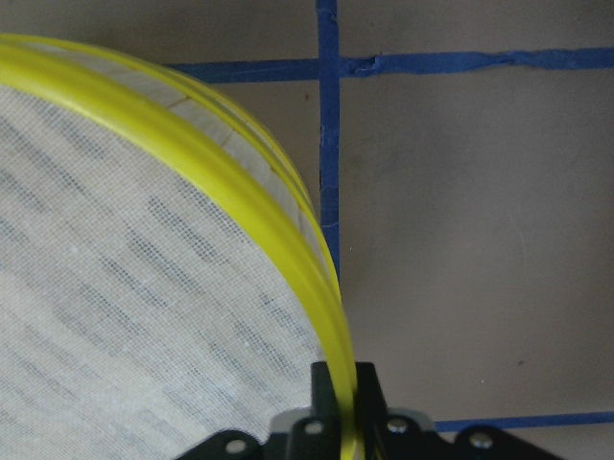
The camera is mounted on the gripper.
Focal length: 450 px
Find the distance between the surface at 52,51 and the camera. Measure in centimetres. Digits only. 11
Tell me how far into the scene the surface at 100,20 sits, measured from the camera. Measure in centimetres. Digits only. 21
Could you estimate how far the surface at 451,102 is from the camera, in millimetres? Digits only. 228
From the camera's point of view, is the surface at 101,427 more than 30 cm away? No
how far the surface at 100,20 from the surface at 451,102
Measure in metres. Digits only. 0.18
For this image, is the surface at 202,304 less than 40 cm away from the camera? Yes
